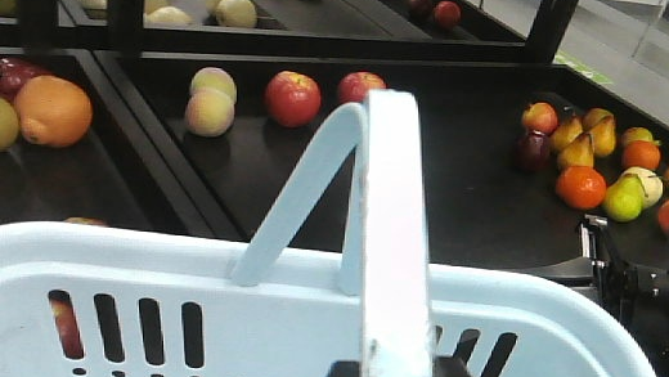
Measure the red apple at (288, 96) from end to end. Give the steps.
Real size ≈ 9.3 cm
Edges: (267, 86), (317, 111)
Size in the image = √((317 - 267)² + (111 - 86)²) = 56 px
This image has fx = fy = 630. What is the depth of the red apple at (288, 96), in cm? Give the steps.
Depth = focal length · real size / size in the image = 630 · 9.3 / 56 = 104.6 cm
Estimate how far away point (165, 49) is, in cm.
113.5
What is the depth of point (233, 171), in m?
0.951
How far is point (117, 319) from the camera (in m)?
0.270
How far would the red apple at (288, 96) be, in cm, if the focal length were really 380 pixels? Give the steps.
Depth = focal length · real size / size in the image = 380 · 9.3 / 56 = 63.1 cm
